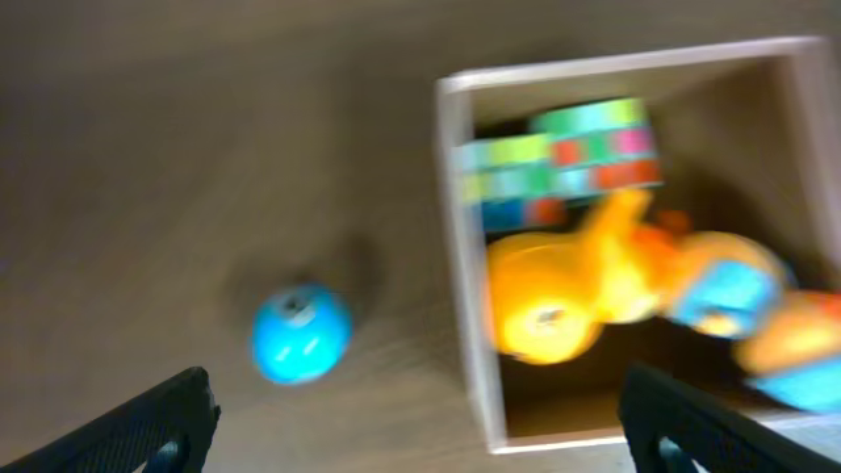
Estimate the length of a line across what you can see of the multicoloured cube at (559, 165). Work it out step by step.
True size ≈ 5.9 cm
Edges: (540, 116), (573, 202)
Apparent size = √((573 - 540)² + (202 - 116)²) = 92 px
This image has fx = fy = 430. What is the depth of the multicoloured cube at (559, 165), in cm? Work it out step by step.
Depth = focal length · true size / apparent size = 430 · 5.9 / 92 = 27.6 cm
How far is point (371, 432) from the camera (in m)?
0.30
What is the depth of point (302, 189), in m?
0.33
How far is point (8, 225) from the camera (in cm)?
33.0
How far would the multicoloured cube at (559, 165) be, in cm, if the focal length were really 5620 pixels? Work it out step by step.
Depth = focal length · true size / apparent size = 5620 · 5.9 / 92 = 360.4 cm
